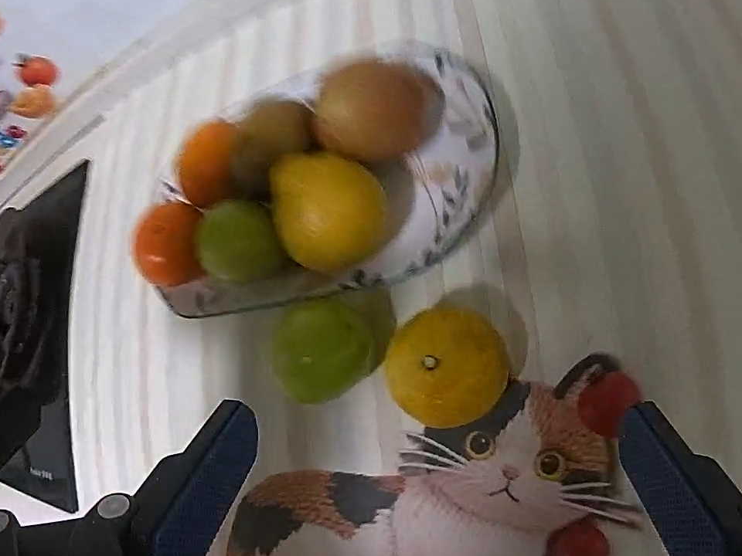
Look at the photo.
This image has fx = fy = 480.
If the robot clears objects from right to left in the image, which does it pick first, the reddish apple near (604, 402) or the yellow fruit near (445, 364)? the reddish apple
If something were placed exactly halfway between the green fruit near (235, 239) and the reddish apple, would it appear to the left of the green fruit near (235, 239)? no
Which word wrongly describes where the yellow fruit near (445, 364) is relative to the green fruit near (235, 239), left or right? left
A horizontal line sweeps down the photo from the top edge. Which of the reddish apple or the green fruit near (235, 239) does it touch first? the green fruit
